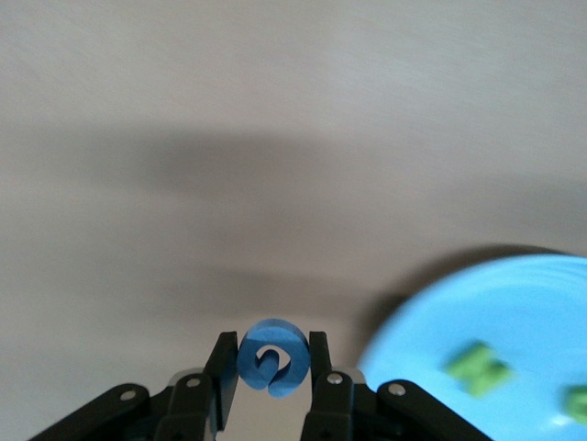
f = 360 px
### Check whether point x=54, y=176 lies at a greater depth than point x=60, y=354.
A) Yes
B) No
B)

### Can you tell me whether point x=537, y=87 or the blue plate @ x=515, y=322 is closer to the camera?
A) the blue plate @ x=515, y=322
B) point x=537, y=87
B)

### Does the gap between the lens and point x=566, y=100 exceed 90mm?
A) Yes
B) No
A)

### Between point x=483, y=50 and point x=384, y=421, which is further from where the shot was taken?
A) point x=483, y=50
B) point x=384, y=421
A)

